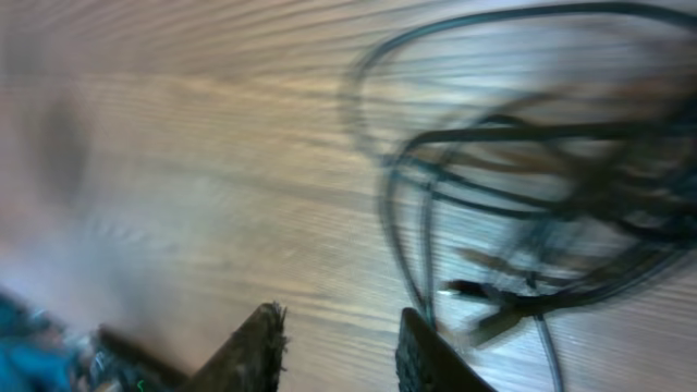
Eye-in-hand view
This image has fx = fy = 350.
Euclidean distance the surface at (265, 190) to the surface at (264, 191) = 0.2 centimeters
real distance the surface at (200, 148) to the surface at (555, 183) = 25.0 centimeters
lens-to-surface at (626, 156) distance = 15.6 centimeters
